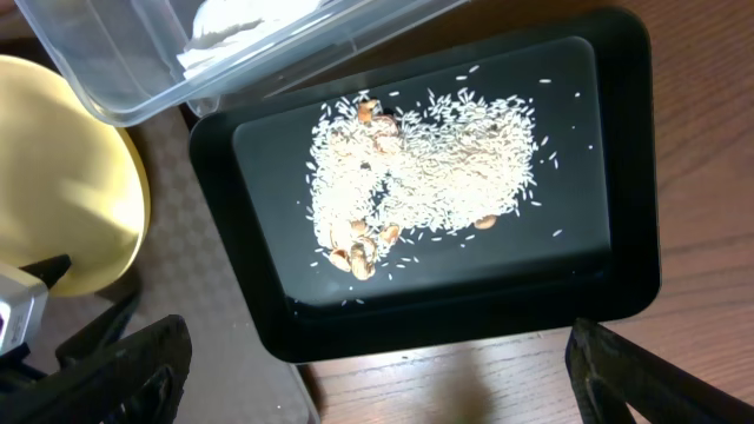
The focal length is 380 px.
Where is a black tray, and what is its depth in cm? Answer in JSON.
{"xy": [527, 280], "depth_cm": 28.5}
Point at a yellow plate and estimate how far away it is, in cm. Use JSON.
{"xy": [74, 189], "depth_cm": 30.4}
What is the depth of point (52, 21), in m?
0.170
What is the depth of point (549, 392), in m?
0.316
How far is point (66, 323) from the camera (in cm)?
34.8
